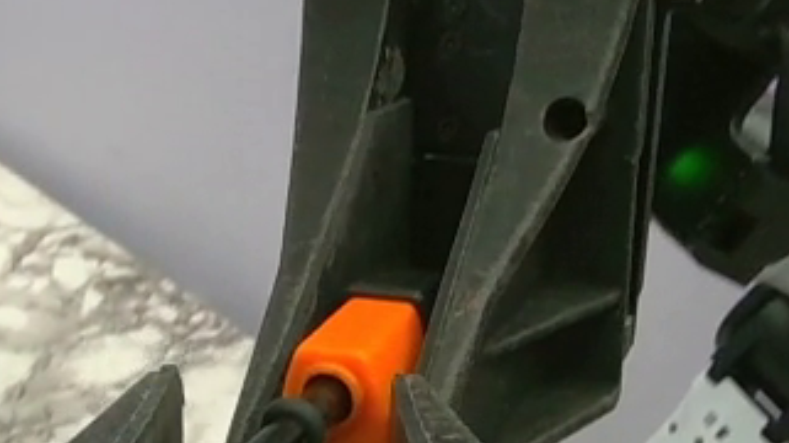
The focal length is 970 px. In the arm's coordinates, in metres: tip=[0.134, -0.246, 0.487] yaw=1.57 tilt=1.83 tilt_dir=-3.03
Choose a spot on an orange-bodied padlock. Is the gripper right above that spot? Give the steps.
Orange-bodied padlock: pixel (367, 340)
Where the gripper would land: (287, 399)
Offset right in the image ≈ 0.010 m
Offset up in the image ≈ 0.009 m
Image right, in the arm's axes = (cos(yaw), sin(yaw)) = (cos(1.57), sin(1.57)) = (0.001, 1.000)
Image up, in the arm's axes = (-sin(yaw), cos(yaw)) = (-1.000, 0.001)
Move = offset right × image right + offset up × image up = 0.010 × (0.001, 1.000) + 0.009 × (-1.000, 0.001) = (-0.009, 0.010) m
Goal = tip + move = (0.134, -0.246) + (-0.009, 0.010) = (0.125, -0.236) m
Distance to move = √((-0.009)² + 0.010²) = 0.013 m
Lined up (within 0.02 m)? 0.013 < 0.02, so yes
